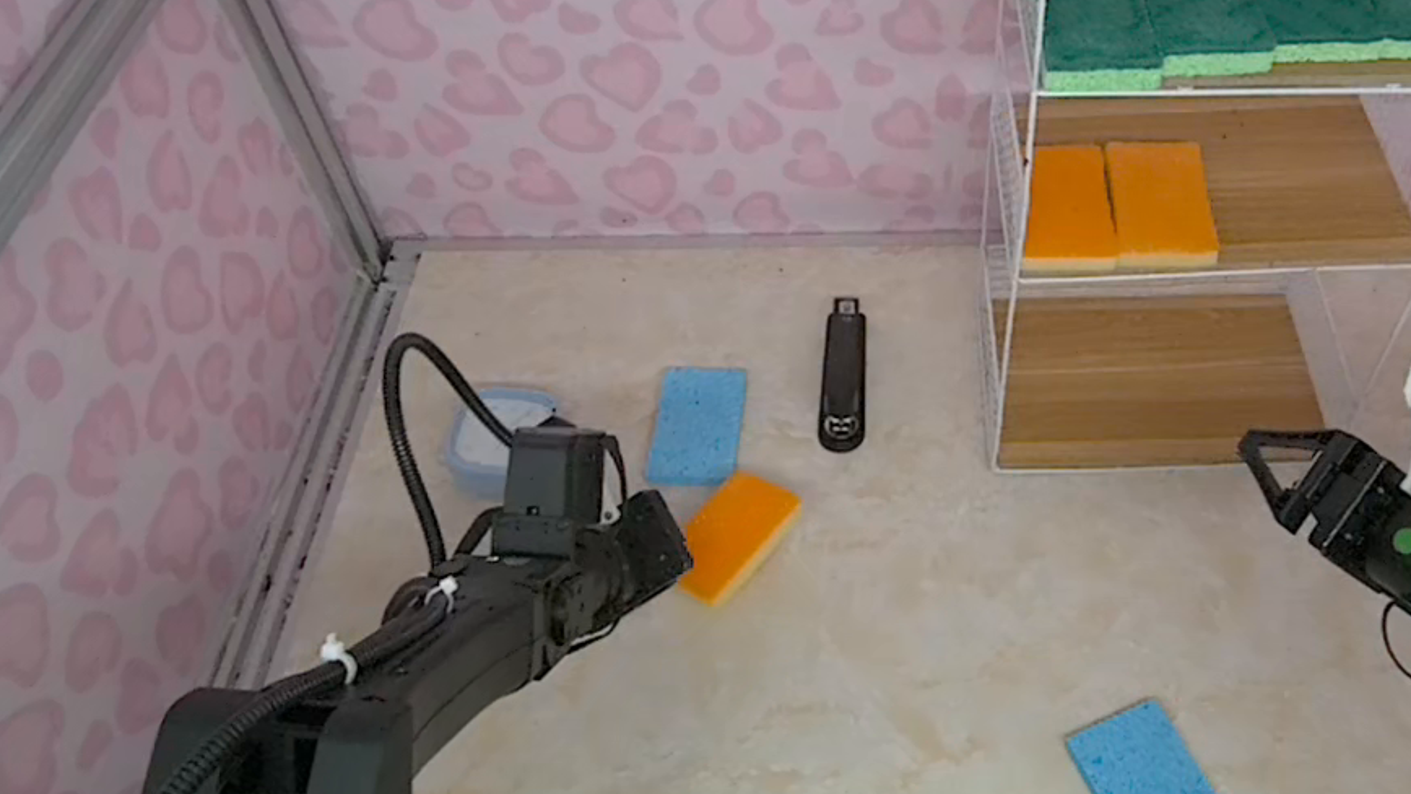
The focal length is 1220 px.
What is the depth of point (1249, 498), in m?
1.045
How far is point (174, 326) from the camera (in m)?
0.958
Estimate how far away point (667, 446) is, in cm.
106.2
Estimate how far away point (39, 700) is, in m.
0.816
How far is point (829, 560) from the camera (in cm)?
100.3
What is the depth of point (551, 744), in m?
0.905
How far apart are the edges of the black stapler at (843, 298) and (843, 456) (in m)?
0.149
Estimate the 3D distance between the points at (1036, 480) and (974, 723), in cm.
22.3
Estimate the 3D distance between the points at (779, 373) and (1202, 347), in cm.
39.5
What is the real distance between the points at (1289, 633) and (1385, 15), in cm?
48.2
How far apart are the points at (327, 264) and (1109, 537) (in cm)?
80.0
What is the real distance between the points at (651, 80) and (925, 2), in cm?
26.4
